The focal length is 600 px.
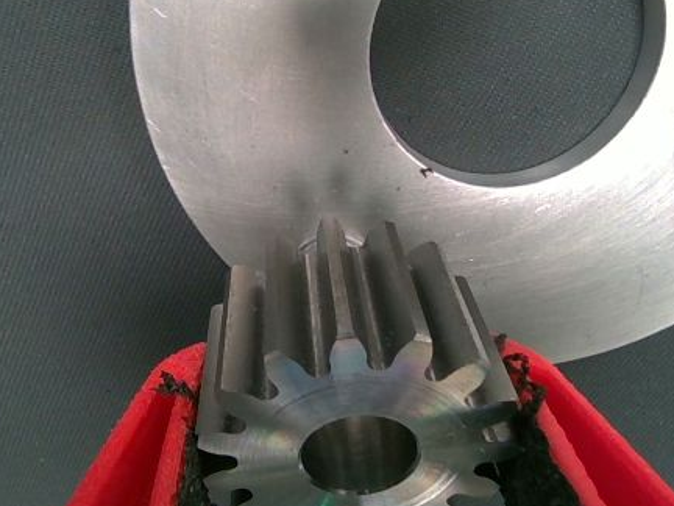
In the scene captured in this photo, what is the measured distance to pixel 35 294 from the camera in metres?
0.135

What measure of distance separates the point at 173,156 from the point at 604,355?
10.6 cm

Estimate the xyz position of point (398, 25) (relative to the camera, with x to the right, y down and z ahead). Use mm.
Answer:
(11, -41, 107)

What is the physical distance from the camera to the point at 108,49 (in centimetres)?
10.9

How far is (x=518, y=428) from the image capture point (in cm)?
8.3

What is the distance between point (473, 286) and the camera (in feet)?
0.415

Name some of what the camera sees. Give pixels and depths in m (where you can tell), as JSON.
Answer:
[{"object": "smaller gear", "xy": [356, 419]}, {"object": "round steel plate", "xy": [255, 111], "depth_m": 0.109}]

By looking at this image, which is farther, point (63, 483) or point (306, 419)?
point (63, 483)

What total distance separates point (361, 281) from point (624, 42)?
2.78 inches

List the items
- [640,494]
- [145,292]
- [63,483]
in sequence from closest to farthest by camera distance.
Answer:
1. [640,494]
2. [145,292]
3. [63,483]

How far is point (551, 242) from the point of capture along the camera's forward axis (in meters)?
0.122

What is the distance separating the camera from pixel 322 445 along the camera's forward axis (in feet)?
0.282

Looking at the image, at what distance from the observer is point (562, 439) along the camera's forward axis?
0.077 metres

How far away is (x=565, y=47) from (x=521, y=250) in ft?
0.130

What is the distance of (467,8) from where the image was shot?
10.6 cm

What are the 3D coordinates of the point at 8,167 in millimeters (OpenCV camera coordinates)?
(-70, -18, 121)

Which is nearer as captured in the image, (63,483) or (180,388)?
(180,388)

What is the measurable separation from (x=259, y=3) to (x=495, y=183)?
0.056 meters
